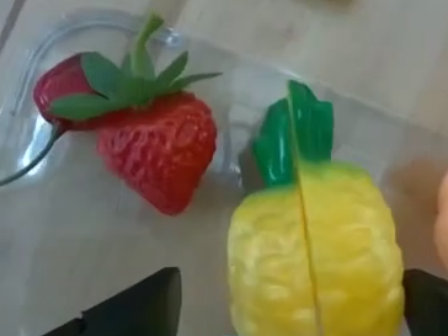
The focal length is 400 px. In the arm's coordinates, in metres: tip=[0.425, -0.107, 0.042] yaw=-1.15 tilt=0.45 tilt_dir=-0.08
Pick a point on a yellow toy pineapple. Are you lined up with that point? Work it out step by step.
Yellow toy pineapple: at (315, 254)
Where the gripper would land: (293, 285)
Offset right in the picture ≈ 0.000 m
Offset up in the picture ≈ 0.009 m
Picture right, in the arm's axes = (cos(yaw), sin(yaw)) = (cos(-1.15), sin(-1.15)) = (0.408, -0.913)
Picture up, in the arm's axes = (-sin(yaw), cos(yaw)) = (0.913, 0.408)
Move = offset right × picture right + offset up × picture up = 0.000 × (0.408, -0.913) + 0.009 × (0.913, 0.408) = (0.008, 0.004) m
Goal = tip + move = (0.425, -0.107) + (0.008, 0.004) = (0.433, -0.103) m
Distance to move = √(0.008² + 0.004²) = 0.009 m
Lined up (within 0.02 m)? 0.009 < 0.02, so yes
